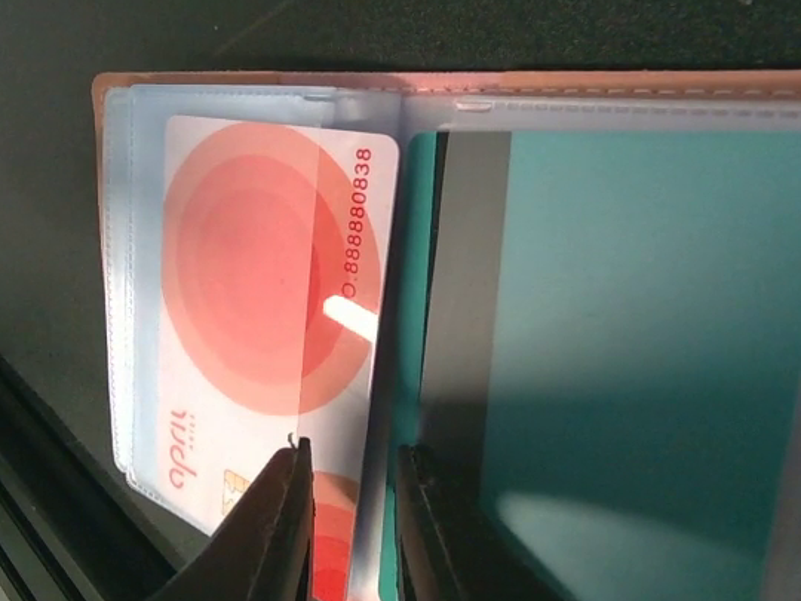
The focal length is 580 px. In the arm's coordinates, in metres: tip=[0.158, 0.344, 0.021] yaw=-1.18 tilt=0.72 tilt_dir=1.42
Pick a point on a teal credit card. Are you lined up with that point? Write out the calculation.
Teal credit card: pixel (648, 303)
Spot straight below the gripper: (358, 474)
Gap right in the image ≈ 0.041 m
Gap up in the image ≈ 0.032 m
Image right, in the arm's axes = (cos(yaw), sin(yaw)) = (cos(-1.18), sin(-1.18)) = (0.381, -0.925)
Image up, in the arm's axes = (-sin(yaw), cos(yaw)) = (0.925, 0.381)
Move = gap right × image right + gap up × image up = 0.041 × (0.381, -0.925) + 0.032 × (0.925, 0.381) = (0.045, -0.026) m
Goal = tip + move = (0.158, 0.344) + (0.045, -0.026) = (0.203, 0.318) m
Distance to move = √(0.045² + (-0.026)²) = 0.052 m
Lined up (within 0.02 m)? 0.052 ≥ 0.02, so no
